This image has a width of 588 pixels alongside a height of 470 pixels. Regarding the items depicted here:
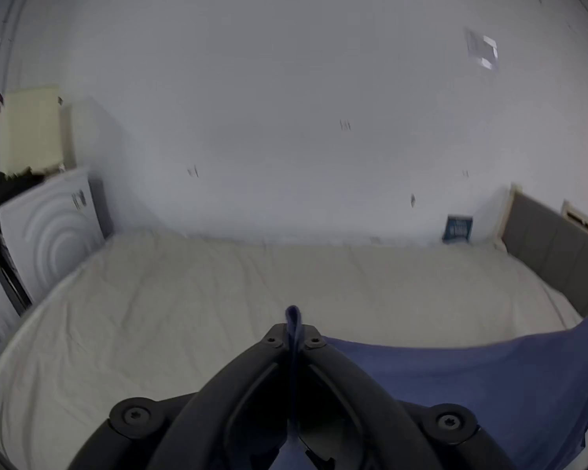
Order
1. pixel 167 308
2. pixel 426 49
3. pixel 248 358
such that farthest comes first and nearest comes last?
pixel 426 49, pixel 167 308, pixel 248 358

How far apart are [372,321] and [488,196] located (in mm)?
962

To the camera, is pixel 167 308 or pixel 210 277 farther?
pixel 210 277

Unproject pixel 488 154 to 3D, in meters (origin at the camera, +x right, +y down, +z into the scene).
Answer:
(0.947, -0.382, 0.768)

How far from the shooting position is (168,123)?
31.72 inches

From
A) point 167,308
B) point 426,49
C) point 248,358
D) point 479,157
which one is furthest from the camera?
point 479,157

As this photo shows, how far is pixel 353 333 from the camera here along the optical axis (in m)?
0.495

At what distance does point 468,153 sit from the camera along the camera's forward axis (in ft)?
2.562

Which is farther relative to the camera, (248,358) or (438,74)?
(438,74)

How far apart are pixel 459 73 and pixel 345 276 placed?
3.297 feet

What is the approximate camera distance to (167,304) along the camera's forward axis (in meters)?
0.537

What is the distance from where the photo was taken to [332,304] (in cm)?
58.8

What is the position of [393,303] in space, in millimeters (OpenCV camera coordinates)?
(284, 199, 582)

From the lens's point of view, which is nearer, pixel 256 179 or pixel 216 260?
pixel 216 260

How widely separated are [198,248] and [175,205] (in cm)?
32.4

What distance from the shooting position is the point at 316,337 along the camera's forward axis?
0.306 feet

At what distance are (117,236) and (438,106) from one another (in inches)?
60.92

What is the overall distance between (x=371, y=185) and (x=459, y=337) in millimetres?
665

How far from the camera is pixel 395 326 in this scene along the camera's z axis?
1.654ft

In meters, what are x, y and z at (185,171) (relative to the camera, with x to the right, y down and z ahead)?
(-0.488, -0.282, 0.903)

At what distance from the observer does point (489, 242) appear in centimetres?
90.9

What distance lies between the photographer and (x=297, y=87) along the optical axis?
732mm

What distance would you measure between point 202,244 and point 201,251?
0.180ft
